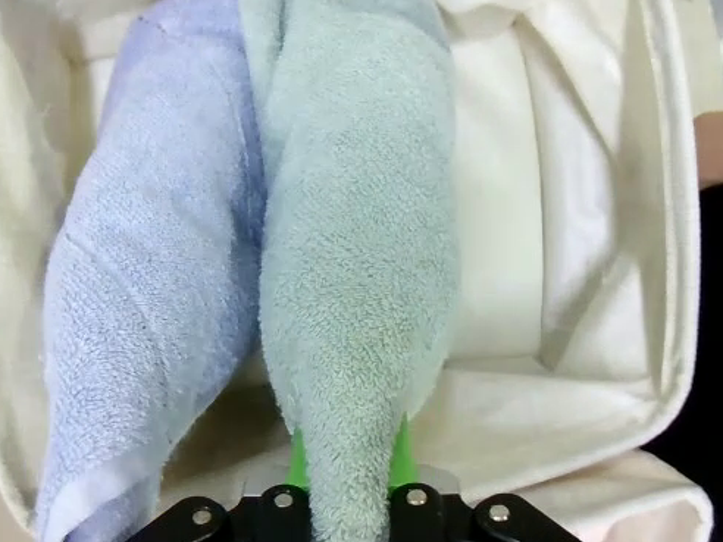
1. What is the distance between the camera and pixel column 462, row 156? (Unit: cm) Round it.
Relative to the camera, pixel column 462, row 156 sits at a depth of 28 centimeters.
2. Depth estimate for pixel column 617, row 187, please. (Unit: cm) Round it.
Seen from the camera, pixel column 617, row 187 lies at a depth of 25 centimeters.
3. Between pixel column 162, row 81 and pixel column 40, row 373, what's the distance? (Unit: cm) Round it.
The estimated distance from pixel column 40, row 373 to pixel column 162, row 81 is 12 centimeters.
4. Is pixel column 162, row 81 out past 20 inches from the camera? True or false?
False.
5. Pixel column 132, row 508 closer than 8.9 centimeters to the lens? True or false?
False.
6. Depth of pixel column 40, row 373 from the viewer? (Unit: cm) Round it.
The distance from the camera to pixel column 40, row 373 is 17 centimeters.
